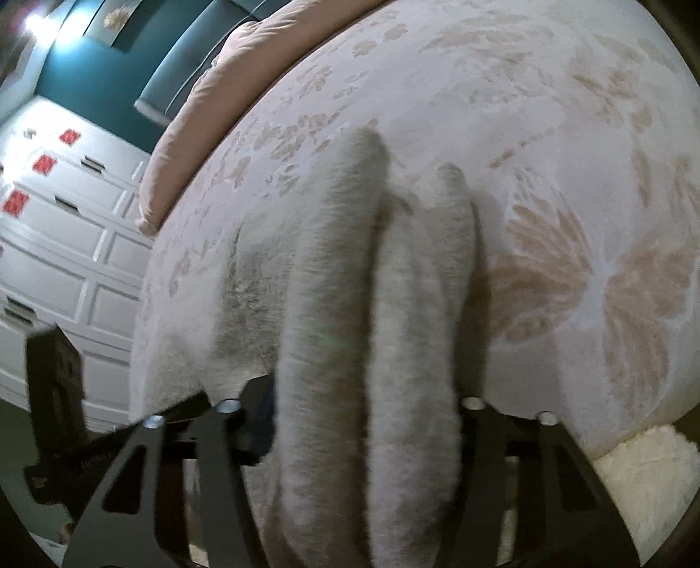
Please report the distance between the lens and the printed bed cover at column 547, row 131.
Roughly 10.9 cm

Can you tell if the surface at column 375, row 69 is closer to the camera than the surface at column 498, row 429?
No

